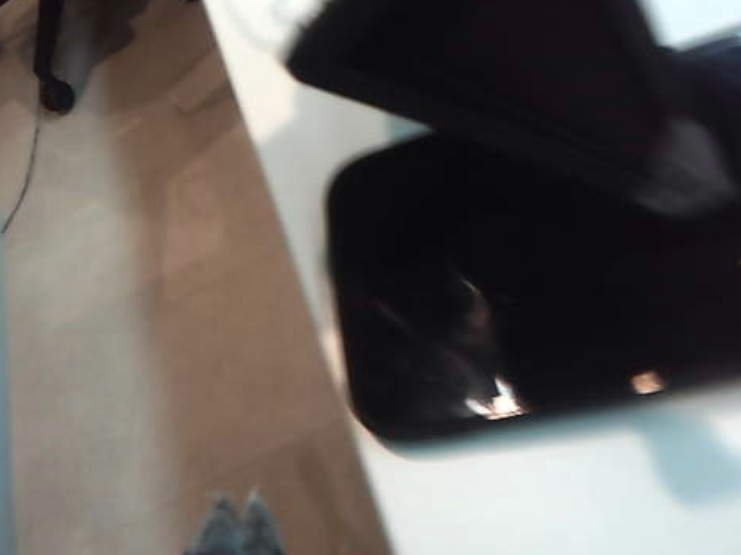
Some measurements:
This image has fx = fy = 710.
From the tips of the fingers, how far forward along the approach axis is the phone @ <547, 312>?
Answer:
0.070 m ahead.
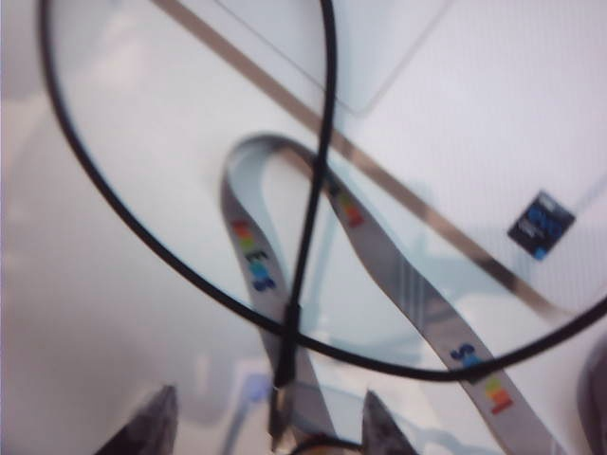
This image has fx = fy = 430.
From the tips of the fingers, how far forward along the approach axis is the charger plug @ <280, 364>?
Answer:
0.039 m ahead.
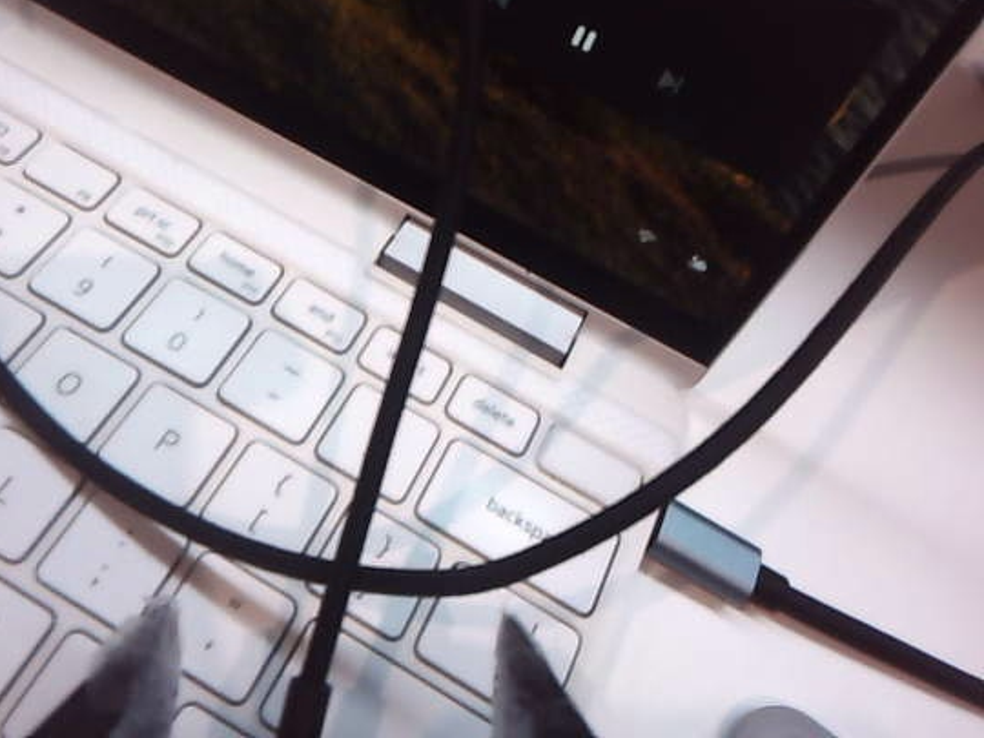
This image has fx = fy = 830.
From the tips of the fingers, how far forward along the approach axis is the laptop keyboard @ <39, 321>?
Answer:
0.053 m ahead.
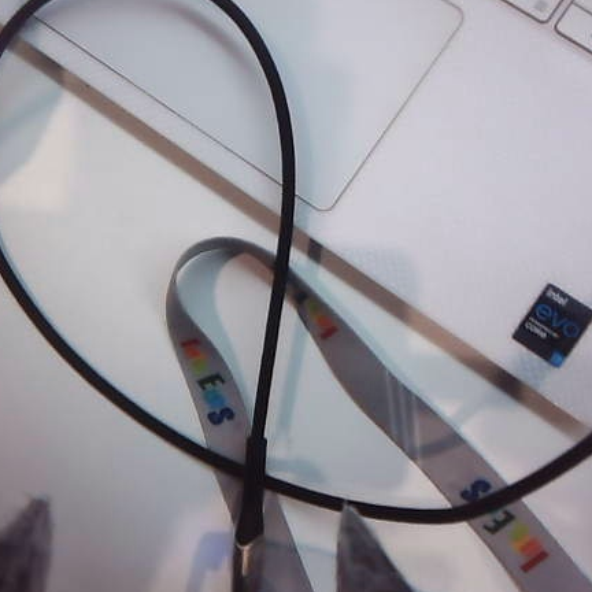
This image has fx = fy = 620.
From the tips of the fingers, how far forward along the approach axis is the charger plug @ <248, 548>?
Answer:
0.044 m ahead.
